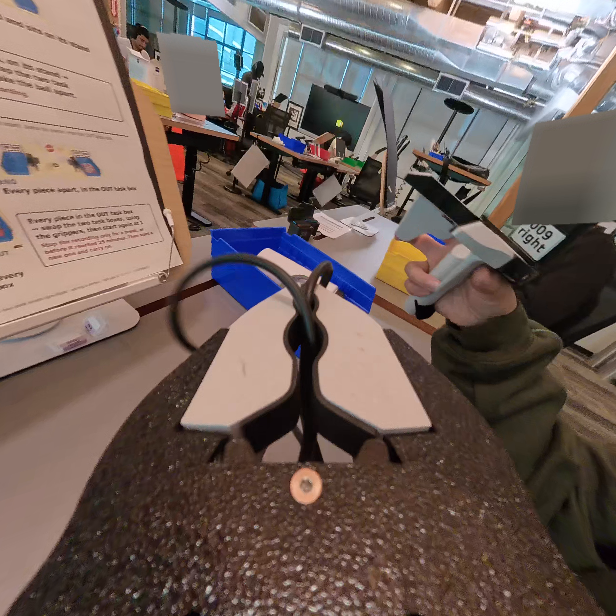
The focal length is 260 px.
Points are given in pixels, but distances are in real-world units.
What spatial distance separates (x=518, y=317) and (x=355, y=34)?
704.5 cm

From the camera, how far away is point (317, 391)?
7.2 cm

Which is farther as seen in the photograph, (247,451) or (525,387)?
(525,387)

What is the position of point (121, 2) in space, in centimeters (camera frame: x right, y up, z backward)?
(-329.5, 538.8, -456.3)

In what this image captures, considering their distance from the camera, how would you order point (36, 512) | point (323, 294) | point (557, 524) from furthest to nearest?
point (557, 524) > point (36, 512) > point (323, 294)

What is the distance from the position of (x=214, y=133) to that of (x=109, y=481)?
2210mm

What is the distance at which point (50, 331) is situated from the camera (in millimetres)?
328

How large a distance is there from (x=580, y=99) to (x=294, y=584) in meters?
4.38

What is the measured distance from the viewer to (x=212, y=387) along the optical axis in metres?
0.07

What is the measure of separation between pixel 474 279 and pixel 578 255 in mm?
921

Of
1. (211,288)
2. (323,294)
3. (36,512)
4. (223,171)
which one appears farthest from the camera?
(223,171)

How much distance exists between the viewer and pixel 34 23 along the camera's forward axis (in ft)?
0.73

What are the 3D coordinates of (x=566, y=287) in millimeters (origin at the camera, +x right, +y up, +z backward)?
(804, 65, -812)

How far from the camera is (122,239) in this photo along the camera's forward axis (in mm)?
295

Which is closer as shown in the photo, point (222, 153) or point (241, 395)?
point (241, 395)

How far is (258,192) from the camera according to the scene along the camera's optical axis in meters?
3.42

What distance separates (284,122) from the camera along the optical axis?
12.411 feet

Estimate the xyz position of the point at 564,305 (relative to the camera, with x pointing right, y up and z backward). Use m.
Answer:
(0.803, 0.007, -0.817)

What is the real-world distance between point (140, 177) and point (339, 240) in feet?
2.59

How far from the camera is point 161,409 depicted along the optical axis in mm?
67

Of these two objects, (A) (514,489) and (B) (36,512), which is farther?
(B) (36,512)

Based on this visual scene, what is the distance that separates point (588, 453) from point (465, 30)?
6113 millimetres

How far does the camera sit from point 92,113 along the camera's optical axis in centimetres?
26.4
